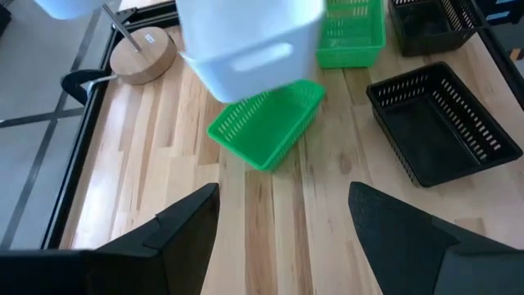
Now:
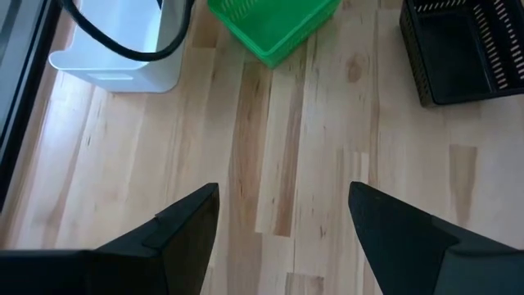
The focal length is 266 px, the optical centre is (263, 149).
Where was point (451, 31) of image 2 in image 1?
[421, 115]
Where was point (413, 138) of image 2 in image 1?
hidden
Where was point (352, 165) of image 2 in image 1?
[364, 255]
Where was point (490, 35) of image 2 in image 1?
[455, 114]
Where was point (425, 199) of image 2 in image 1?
hidden
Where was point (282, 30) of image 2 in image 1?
[274, 138]
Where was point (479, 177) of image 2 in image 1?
hidden
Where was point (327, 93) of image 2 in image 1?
[324, 187]
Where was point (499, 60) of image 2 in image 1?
[470, 134]
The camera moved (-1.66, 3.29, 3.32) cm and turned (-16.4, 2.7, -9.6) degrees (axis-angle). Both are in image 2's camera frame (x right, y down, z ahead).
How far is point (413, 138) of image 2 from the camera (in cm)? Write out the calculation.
Match in image 1: hidden, so can't triangulate
Depth ~ 32.9 cm
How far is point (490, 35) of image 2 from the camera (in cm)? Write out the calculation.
Match in image 1: (455, 114)
Lens distortion: small
Corrected for the turn = (455, 114) rotated by (16.4, -2.7, 9.6) degrees = (457, 68)
Shift in x = 457 - 490 = -33 px
Pixels from centre = 457 - 263 = 194 px
Depth = (focal length * move right - pixels from centre * move ahead) / shift = (266 * (-1.66) - 194 * 3.32) / (-33) = (-441.56 - 644.08) / (-33) = -1085.64 / (-33) = 32.9 cm
